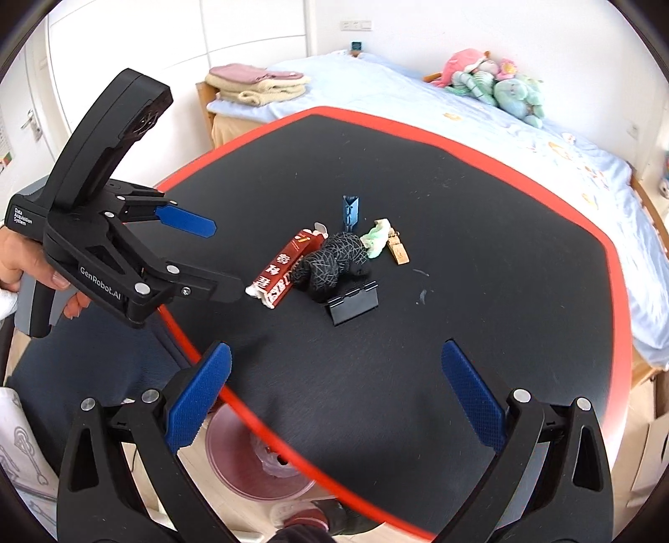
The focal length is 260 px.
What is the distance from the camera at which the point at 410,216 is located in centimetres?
27.4

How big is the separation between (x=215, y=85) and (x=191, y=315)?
102.9cm

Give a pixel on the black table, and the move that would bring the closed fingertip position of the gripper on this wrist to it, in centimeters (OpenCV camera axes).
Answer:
[460, 209], offset (15.3, -11.2, 15.4)

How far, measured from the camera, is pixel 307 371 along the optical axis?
0.573ft

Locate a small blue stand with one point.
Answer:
[350, 211]

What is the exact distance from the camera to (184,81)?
0.968 metres

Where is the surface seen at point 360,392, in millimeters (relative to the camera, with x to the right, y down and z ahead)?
(18, 85, 164)

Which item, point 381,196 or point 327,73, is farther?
point 327,73

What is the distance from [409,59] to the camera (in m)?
1.157

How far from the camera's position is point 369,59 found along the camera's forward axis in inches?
48.47

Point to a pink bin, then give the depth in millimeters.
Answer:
[255,460], 451 millimeters

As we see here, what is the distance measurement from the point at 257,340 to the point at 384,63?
1755 mm

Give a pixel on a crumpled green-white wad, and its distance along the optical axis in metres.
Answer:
(376, 236), 0.226 metres

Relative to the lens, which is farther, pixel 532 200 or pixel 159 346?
pixel 532 200

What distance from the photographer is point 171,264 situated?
0.364 feet

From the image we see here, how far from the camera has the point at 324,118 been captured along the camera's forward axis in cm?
47.2

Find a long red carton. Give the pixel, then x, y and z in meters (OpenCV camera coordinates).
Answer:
(287, 267), at (-0.040, -0.002, 0.215)

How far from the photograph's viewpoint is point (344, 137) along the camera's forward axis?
0.406 meters

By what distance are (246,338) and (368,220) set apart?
170 mm

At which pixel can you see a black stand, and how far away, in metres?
[353,303], 0.191 metres

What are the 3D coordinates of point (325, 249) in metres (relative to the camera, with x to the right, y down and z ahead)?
(-0.006, -0.016, 0.198)

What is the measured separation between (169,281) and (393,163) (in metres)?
0.332

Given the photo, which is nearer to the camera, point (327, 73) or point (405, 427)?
point (405, 427)
